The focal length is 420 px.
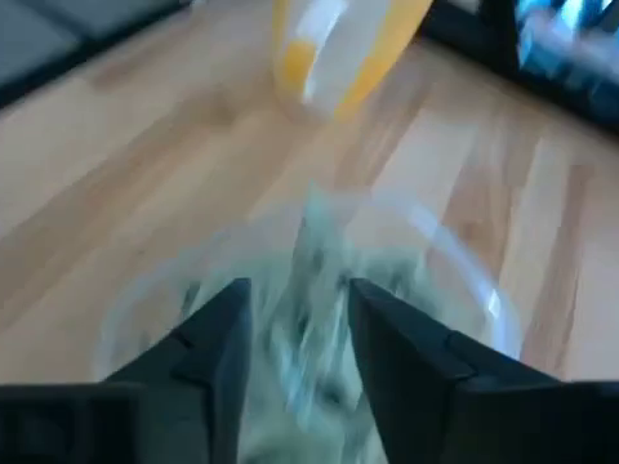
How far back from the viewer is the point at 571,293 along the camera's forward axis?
0.834ft

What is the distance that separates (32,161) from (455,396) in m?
0.220

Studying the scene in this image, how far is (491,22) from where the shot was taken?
1.128 ft

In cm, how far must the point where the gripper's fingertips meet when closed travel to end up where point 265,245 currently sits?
10.5

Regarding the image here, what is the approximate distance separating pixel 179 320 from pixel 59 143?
0.120 metres

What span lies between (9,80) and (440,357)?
0.883ft

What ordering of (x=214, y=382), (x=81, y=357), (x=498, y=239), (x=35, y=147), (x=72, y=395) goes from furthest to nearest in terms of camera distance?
(x=498, y=239)
(x=35, y=147)
(x=81, y=357)
(x=214, y=382)
(x=72, y=395)

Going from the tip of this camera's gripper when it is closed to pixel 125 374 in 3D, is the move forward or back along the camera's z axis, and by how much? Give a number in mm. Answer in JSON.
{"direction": "back", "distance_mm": 51}

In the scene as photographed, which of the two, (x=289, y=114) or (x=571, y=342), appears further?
(x=289, y=114)

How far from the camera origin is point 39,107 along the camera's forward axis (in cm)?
22.1

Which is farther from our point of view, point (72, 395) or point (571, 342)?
point (571, 342)

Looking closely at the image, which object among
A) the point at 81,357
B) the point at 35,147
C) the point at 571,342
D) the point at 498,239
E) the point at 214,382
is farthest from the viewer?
the point at 498,239

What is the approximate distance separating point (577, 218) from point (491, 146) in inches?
2.88

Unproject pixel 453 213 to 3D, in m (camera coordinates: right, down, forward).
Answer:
(0.086, -0.011, 0.265)

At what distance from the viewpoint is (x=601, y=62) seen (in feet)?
1.251

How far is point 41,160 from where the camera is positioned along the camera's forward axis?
0.202 m

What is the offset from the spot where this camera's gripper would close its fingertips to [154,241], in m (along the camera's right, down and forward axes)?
(-0.074, -0.013, 0.086)

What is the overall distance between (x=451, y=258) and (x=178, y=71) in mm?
207

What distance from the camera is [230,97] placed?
26.9 cm

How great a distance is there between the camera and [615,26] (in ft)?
1.267

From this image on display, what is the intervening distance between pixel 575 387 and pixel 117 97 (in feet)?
0.856

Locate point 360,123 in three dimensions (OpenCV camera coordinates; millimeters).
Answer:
(34, -74, 290)

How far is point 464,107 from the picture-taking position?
1.107 feet

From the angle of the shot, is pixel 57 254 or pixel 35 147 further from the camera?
pixel 35 147

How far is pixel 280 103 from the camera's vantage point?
27.9 cm

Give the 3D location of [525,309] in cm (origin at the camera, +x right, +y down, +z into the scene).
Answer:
(11.5, 4.2, 23.7)

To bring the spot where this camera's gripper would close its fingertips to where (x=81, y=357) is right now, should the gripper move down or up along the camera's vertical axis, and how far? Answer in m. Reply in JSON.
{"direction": "down", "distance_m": 0.032}
